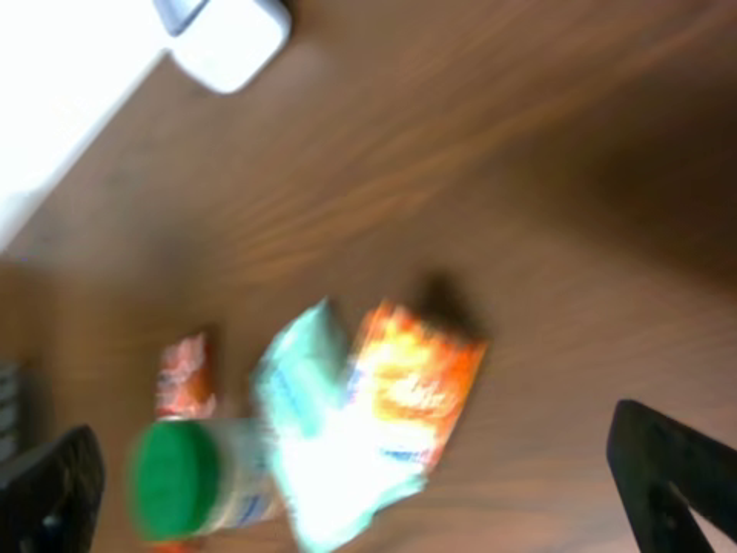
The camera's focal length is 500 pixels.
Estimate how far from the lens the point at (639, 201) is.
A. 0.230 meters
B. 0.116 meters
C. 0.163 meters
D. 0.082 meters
A
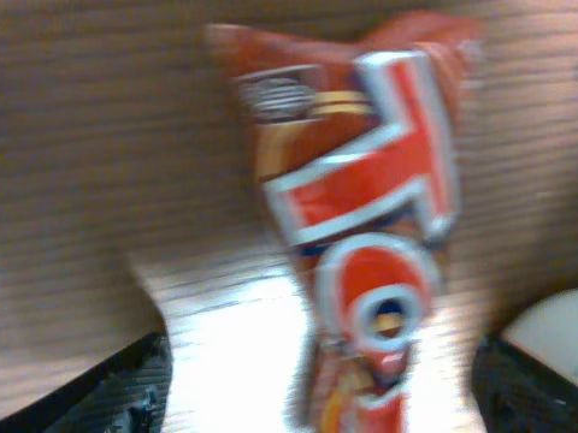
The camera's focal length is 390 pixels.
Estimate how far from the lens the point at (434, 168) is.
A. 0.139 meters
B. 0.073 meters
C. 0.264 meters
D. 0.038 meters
B
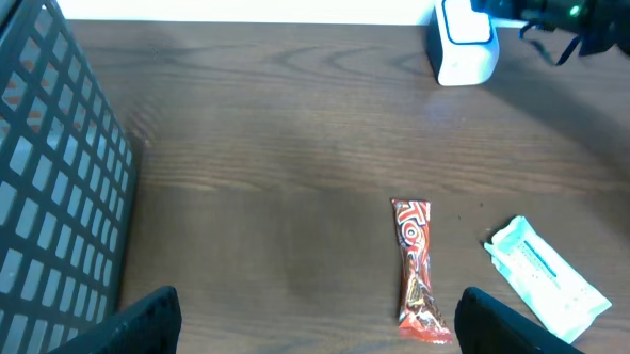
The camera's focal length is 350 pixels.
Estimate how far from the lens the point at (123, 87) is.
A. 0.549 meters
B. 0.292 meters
A
